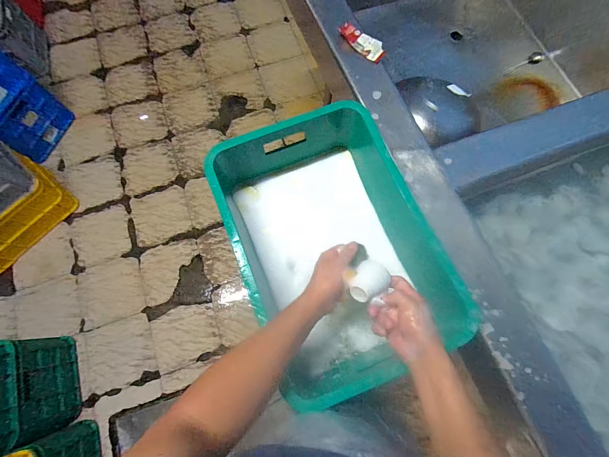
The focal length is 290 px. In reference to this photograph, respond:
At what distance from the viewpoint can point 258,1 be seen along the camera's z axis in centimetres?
194.6

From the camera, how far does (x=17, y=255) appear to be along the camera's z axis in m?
1.468

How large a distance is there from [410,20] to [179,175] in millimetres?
1313

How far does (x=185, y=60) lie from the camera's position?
188.5cm

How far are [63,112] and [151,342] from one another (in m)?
1.518

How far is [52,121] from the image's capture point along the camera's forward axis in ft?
5.666

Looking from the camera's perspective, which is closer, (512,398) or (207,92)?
(512,398)

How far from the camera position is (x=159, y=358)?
1.333 m

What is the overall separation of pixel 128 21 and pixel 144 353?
7.318 ft

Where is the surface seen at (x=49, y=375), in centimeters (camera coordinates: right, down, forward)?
(-103.5, 59.6, 118.9)

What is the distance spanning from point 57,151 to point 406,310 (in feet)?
6.968

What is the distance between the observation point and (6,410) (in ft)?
3.388

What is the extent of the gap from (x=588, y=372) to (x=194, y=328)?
1339mm

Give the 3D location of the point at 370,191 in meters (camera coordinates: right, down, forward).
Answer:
(0.161, -0.090, 0.716)

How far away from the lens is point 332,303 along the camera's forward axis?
0.487 metres

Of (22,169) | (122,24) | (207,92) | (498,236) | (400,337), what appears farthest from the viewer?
(122,24)

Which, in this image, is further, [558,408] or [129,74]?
[129,74]

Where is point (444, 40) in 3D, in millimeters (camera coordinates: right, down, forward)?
(570, -764, 1191)

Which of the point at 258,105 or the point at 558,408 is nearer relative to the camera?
the point at 558,408

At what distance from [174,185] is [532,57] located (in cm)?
168.2

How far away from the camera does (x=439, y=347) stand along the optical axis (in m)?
0.411

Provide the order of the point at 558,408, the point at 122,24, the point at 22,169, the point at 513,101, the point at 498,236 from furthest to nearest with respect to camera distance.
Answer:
the point at 122,24 > the point at 22,169 > the point at 513,101 > the point at 498,236 > the point at 558,408

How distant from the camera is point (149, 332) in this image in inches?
53.29
